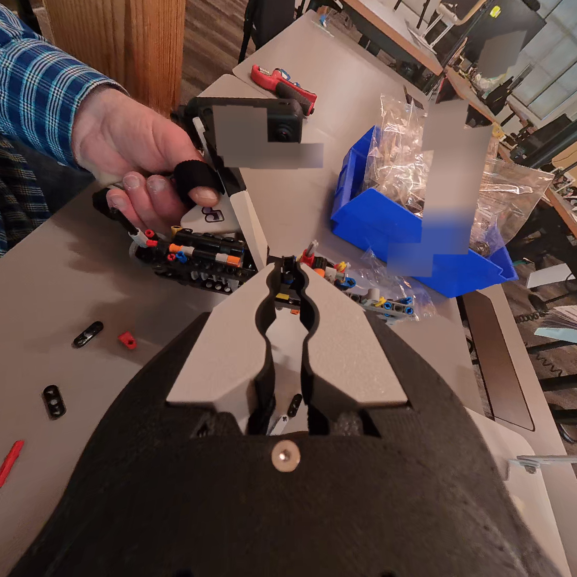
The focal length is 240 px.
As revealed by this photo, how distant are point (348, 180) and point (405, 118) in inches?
4.76

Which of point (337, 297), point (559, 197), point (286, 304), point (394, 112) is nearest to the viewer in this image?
point (337, 297)

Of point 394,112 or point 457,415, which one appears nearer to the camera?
point 457,415

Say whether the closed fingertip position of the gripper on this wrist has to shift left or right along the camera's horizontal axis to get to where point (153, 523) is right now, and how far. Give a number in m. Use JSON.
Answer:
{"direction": "left", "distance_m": 0.023}

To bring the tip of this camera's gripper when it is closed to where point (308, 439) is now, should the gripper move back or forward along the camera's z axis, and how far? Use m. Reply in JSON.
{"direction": "back", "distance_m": 0.100}

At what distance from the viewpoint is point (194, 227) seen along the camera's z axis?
19.0cm

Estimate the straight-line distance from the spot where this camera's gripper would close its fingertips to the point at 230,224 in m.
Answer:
0.070

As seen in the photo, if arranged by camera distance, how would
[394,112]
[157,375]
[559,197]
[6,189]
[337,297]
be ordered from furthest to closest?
[559,197] > [394,112] > [6,189] > [337,297] > [157,375]

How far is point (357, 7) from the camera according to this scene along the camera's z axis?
119.1 centimetres

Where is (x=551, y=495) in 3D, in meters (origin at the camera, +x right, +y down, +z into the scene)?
(0.356, 0.280, 0.328)

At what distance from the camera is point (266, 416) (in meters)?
0.228

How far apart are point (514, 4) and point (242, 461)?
308.98 inches

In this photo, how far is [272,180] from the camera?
1.328ft

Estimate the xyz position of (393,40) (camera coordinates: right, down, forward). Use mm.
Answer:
(557, -1315, 1284)

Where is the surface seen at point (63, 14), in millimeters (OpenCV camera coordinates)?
(-397, -483, 427)

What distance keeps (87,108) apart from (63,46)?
0.497 m

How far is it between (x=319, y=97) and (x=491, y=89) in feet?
16.687

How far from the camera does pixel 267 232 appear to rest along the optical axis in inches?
13.57

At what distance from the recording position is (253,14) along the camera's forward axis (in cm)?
123.3

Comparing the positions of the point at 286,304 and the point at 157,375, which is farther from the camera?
the point at 286,304

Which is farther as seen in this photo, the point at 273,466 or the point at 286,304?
the point at 286,304

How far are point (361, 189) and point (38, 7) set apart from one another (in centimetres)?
180.2

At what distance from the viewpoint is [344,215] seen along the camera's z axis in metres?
0.363

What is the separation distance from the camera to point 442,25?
5.085ft

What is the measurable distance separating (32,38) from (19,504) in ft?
1.135

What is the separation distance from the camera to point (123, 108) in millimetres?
195

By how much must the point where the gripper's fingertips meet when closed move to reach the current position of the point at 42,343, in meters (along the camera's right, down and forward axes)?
(-0.191, 0.058, 0.035)
